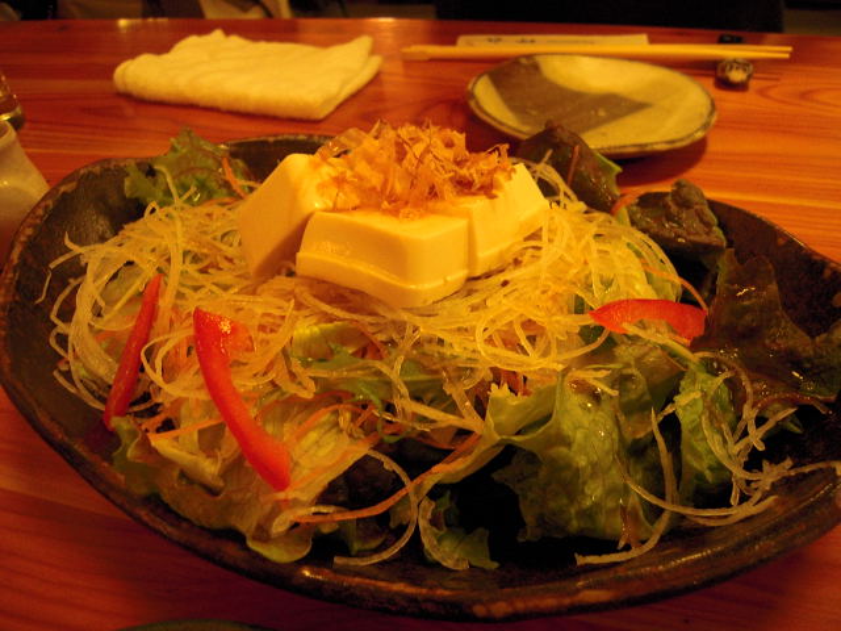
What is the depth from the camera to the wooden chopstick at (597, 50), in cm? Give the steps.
Opposite edges: (402, 52), (791, 52)
True size across the line of sight: about 24.7 cm
Size in pixels = 791 - 402 = 389 px
Focal length: about 680 px
Depth = focal length * true size / size in pixels = 680 * 24.7 / 389 = 43.2 cm
